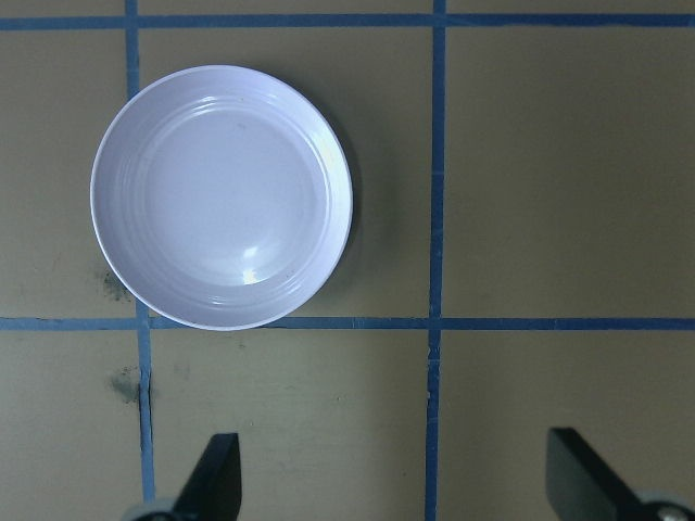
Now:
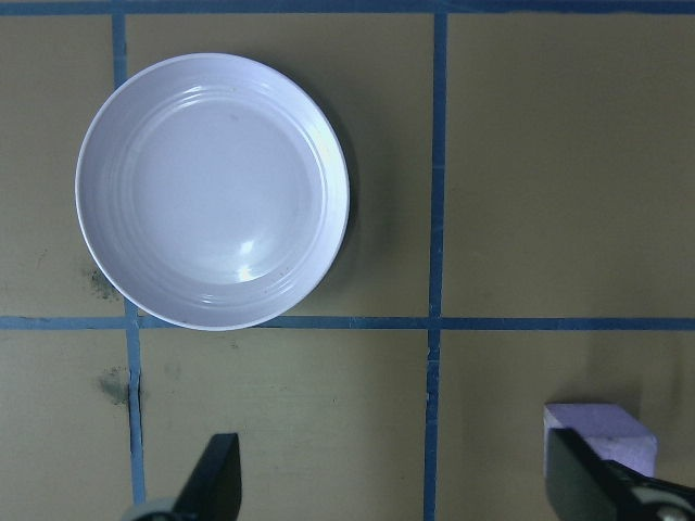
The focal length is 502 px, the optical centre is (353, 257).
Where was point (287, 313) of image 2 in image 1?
[292, 314]
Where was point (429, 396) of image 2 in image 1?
[430, 395]
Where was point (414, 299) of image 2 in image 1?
[415, 300]
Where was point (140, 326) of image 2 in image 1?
[151, 326]
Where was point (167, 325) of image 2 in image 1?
[177, 325]
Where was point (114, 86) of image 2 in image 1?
[127, 97]
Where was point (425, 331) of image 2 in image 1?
[425, 331]
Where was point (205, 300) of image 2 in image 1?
[214, 301]
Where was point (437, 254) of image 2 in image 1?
[437, 257]
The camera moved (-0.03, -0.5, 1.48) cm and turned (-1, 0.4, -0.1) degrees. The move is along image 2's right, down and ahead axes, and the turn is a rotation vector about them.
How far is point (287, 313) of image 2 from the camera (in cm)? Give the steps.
Match in image 1: (292, 314)
Lens distortion: small
Corrected for the turn = (292, 314) rotated by (1, -0.4, 0.1) degrees = (288, 305)
Parallax in y = 305 - 313 = -8 px, too small to triangulate
Depth: about 40.0 cm
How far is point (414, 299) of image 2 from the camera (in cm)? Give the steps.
Match in image 1: (415, 300)
Lens distortion: small
Corrected for the turn = (415, 300) rotated by (1, -0.4, 0.1) degrees = (411, 291)
Parallax in y = 291 - 299 = -8 px, too small to triangulate
Depth: about 39.7 cm
